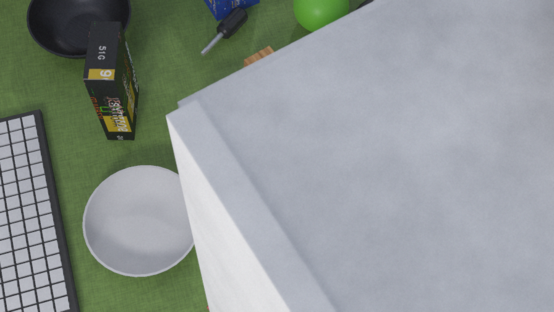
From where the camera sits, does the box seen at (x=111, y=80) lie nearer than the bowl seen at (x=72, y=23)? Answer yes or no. Yes
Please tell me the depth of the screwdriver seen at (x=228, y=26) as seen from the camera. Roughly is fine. 105 centimeters
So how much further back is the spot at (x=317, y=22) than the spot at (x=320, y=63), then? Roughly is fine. 70 centimeters
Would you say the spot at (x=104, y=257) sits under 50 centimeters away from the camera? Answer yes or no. No
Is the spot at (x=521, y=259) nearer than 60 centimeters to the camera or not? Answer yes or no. Yes
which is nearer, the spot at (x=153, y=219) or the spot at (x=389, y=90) The spot at (x=389, y=90)
